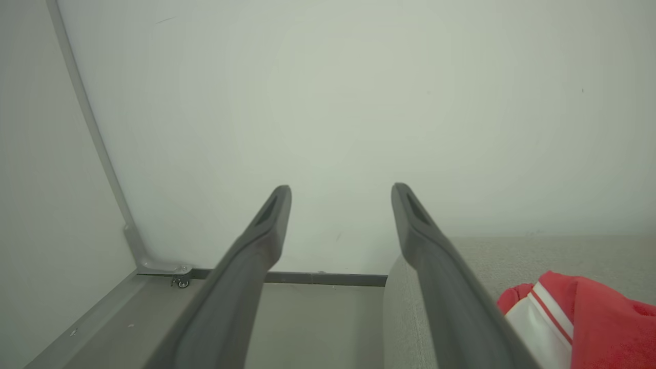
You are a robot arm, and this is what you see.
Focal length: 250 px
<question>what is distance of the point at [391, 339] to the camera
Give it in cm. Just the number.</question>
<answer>41.1</answer>
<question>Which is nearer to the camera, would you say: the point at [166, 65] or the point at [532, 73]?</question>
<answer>point at [532, 73]</answer>
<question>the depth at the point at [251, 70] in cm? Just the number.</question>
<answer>66.1</answer>
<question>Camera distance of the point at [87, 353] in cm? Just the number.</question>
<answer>71.6</answer>
